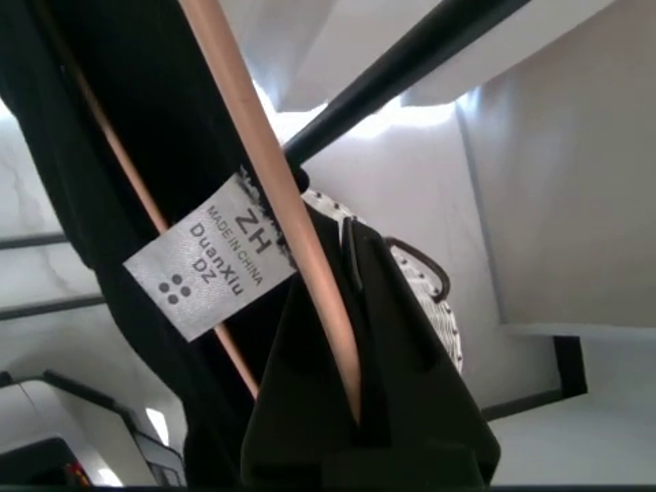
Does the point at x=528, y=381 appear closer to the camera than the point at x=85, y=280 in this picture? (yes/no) no
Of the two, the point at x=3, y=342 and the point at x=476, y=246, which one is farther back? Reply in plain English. Between the point at x=3, y=342 and the point at x=476, y=246, the greater distance from the camera belongs to the point at x=476, y=246.
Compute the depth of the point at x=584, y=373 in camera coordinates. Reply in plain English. The point at x=584, y=373 lies at roughly 136 cm from the camera.
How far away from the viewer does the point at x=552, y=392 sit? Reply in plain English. The point at x=552, y=392 has a depth from the camera of 148 cm.
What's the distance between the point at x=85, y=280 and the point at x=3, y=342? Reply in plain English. The direct distance between the point at x=85, y=280 and the point at x=3, y=342 works out to 20 cm.
